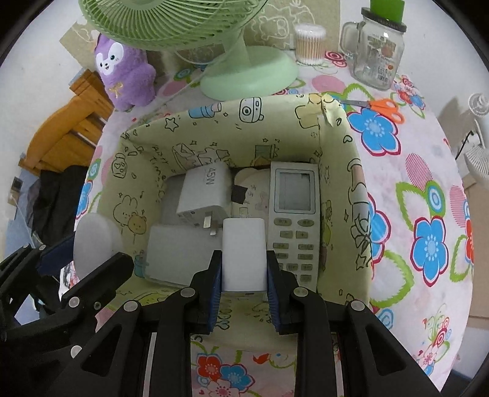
[request] Could you check which is nearer to the camera, the remote or the white block?
[reply] The white block.
[request] What's the white block's width? Measure in cm.
[reply] 2.5 centimetres.
[request] Say the depth of the cartoon-printed box. Measure in cm.
[reply] 10.9 centimetres.
